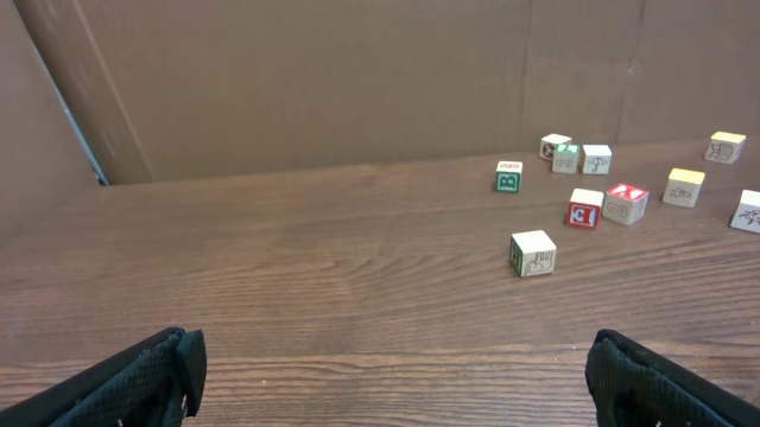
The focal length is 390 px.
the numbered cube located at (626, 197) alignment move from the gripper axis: Right 9.9 inches and down 3.4 inches.
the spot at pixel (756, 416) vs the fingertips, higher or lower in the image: Lower.
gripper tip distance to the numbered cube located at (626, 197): 15.6 inches.
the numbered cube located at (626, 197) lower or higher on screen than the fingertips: Higher.
